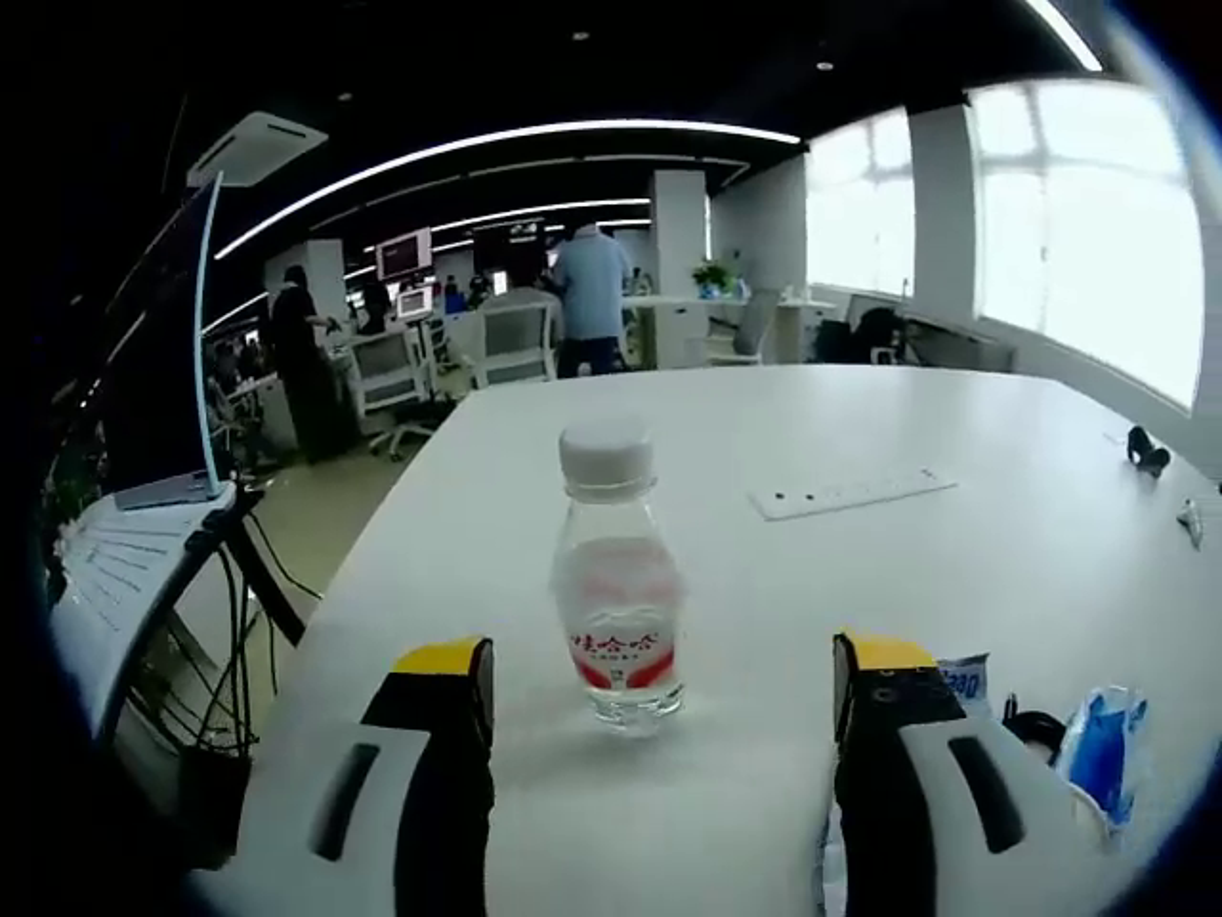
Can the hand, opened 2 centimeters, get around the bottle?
No.
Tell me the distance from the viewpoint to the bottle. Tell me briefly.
Close to 14.2 centimeters.
